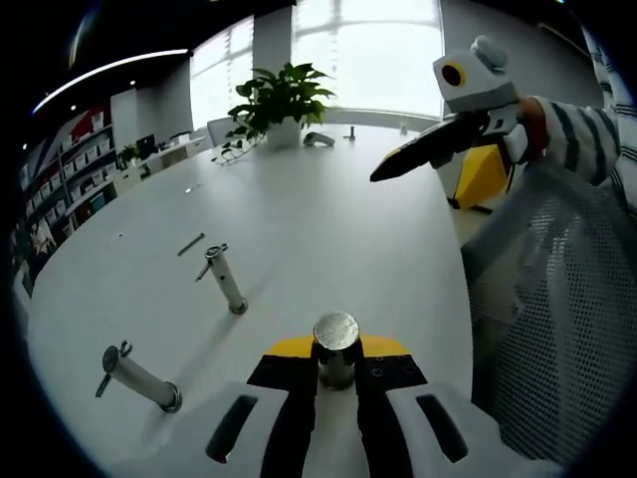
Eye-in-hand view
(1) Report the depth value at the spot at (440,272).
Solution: 20 cm
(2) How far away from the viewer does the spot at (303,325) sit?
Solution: 16 cm
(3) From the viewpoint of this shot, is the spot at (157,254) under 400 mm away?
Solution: yes
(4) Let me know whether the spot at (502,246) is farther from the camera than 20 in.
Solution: no
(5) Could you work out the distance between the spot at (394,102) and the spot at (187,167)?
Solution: 208 cm
